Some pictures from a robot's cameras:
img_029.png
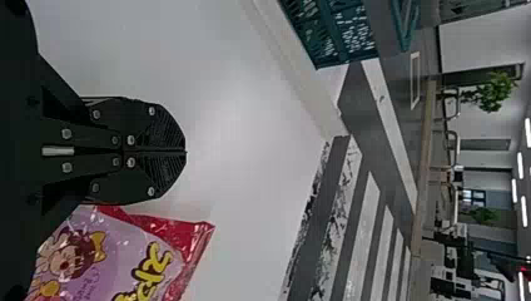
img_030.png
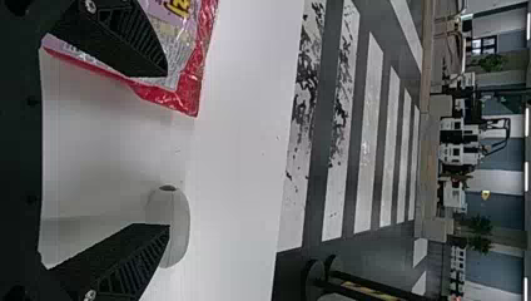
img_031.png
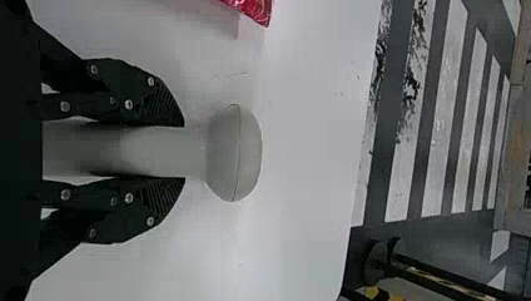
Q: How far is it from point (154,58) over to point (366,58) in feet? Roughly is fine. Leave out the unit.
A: 1
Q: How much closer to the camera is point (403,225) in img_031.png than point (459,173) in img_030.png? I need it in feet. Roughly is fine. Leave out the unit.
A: 20
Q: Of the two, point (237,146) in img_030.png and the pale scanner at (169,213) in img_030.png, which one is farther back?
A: point (237,146) in img_030.png
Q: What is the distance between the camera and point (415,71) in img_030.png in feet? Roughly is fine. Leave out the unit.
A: 17
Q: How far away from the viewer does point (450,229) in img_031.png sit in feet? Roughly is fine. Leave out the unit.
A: 11
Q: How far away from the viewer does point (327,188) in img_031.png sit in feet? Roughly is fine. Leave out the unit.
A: 1
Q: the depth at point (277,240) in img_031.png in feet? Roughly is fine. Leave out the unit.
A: 1
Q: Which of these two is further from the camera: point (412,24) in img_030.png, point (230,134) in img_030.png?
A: point (412,24) in img_030.png
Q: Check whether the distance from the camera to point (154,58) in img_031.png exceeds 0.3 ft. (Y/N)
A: Y
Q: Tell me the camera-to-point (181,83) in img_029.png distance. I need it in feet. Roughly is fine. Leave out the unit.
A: 1
